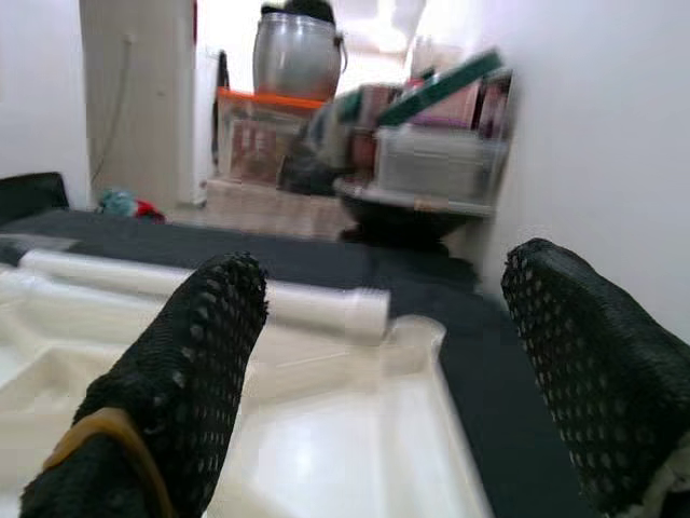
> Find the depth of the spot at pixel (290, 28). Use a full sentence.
The depth at the spot at pixel (290, 28) is 113.9 centimeters.
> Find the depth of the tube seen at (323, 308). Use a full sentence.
The depth at the tube seen at (323, 308) is 42.1 centimeters.
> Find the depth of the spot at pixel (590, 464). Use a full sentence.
The depth at the spot at pixel (590, 464) is 6.8 centimeters.
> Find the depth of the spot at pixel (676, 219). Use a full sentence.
The depth at the spot at pixel (676, 219) is 37.7 centimeters.
